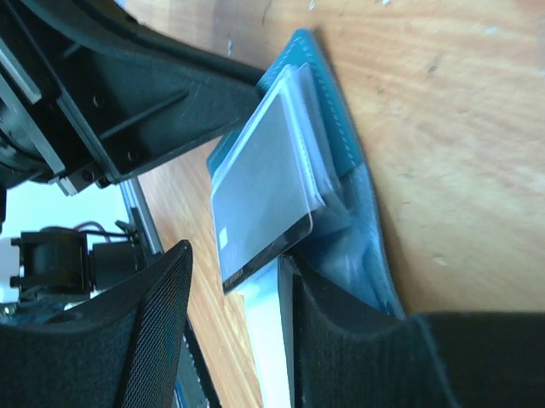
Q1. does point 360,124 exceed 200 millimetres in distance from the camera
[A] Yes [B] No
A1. [B] No

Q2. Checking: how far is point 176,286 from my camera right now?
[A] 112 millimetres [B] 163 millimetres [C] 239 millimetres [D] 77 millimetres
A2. [A] 112 millimetres

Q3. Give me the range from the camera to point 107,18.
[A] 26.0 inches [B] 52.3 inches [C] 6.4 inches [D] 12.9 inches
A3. [C] 6.4 inches

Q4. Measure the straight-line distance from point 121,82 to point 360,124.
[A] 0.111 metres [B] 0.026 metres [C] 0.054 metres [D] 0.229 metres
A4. [A] 0.111 metres

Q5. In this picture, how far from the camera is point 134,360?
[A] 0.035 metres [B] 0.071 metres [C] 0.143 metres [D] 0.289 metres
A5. [B] 0.071 metres

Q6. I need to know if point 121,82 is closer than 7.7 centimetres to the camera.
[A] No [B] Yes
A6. [A] No

